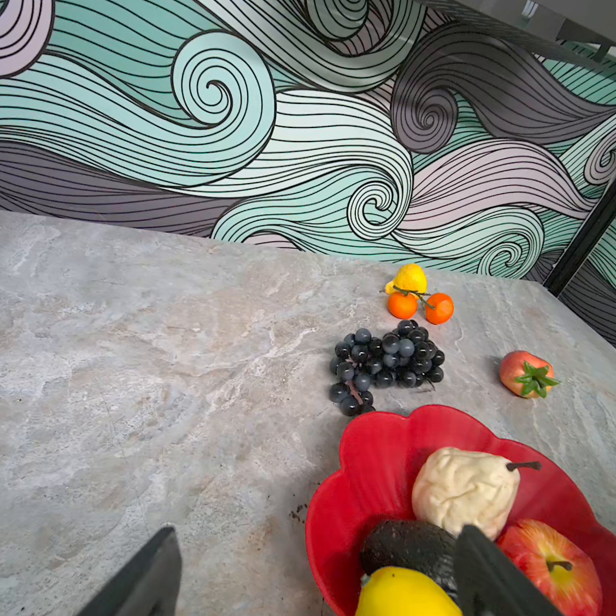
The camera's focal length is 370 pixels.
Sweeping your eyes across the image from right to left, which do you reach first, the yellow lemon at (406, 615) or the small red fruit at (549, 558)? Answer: the small red fruit
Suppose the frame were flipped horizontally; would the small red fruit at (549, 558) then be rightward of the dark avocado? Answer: no
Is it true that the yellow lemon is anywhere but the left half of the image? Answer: yes
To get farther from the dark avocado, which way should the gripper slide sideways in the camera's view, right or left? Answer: left
